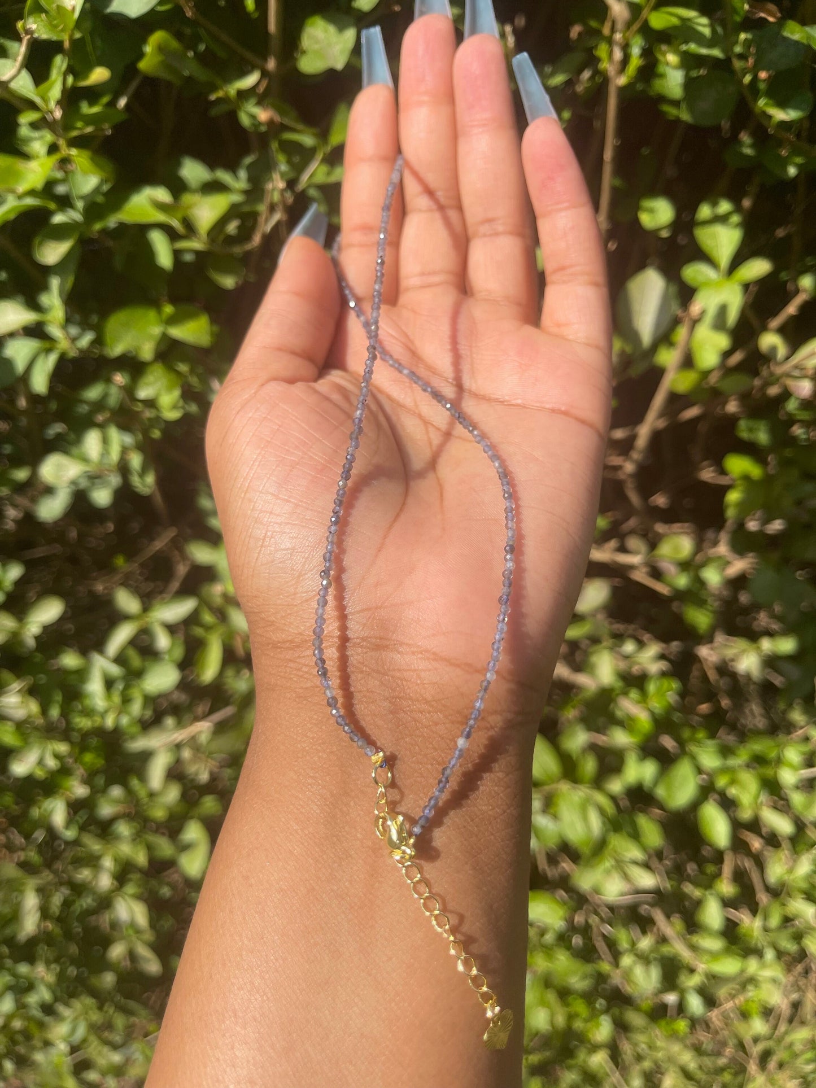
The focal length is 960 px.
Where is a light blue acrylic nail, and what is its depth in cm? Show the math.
Position in the image: (531, 89)
Endpoints: (519, 53), (542, 117)
Size in the image = √((542 − 519)² + (117 − 53)²) = 68 px
True size ≈ 1.6 cm
Distance = focal length × true size ÷ size in the image = 960 × 1.6 ÷ 68 = 22.6 cm
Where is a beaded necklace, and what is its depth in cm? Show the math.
Position in the image: (371, 750)
Endpoints: (397, 162), (489, 1043)
Size in the image = √((489 − 397)² + (1043 − 162)²) = 886 px
True size ≈ 19.0 cm
Distance = focal length × true size ÷ size in the image = 960 × 19.0 ÷ 886 = 20.6 cm
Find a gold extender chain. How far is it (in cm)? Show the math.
Position in the image: (432, 904)
Endpoints: (371, 756), (504, 1048)
Size in the image = √((504 − 371)² + (1048 − 756)²) = 321 px
True size ≈ 6.8 cm
Distance = focal length × true size ÷ size in the image = 960 × 6.8 ÷ 321 = 20.3 cm
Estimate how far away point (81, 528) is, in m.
0.302
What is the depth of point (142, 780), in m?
0.288
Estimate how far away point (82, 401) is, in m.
0.252
